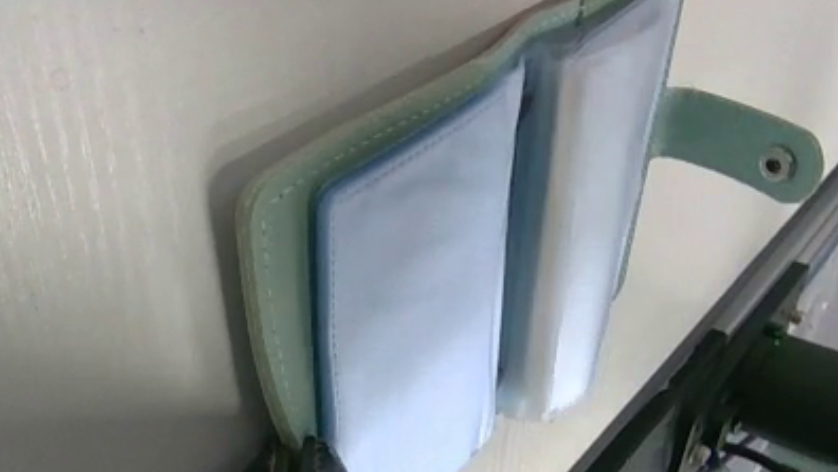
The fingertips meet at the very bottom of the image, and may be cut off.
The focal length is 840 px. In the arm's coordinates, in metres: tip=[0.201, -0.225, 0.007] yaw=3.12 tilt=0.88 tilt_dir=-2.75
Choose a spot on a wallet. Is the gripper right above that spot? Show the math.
Wallet: at (434, 252)
Going straight down, the gripper lands at: (288, 443)
Gap right in the picture ≈ 0.033 m
Gap up in the picture ≈ 0.029 m
Picture right, in the arm's axes = (cos(yaw), sin(yaw)) = (cos(3.12), sin(3.12)) = (-1.000, 0.022)
Picture up, in the arm's axes = (-sin(yaw), cos(yaw)) = (-0.022, -1.000)
Move = gap right × picture right + gap up × picture up = 0.033 × (-1.000, 0.022) + 0.029 × (-0.022, -1.000) = (-0.034, -0.028) m
New position = tip + move = (0.201, -0.225) + (-0.034, -0.028) = (0.167, -0.253) m
Length of the move = √((-0.034)² + (-0.028)²) = 0.044 m
Lined up (within 0.02 m)? 0.044 ≥ 0.02, so no
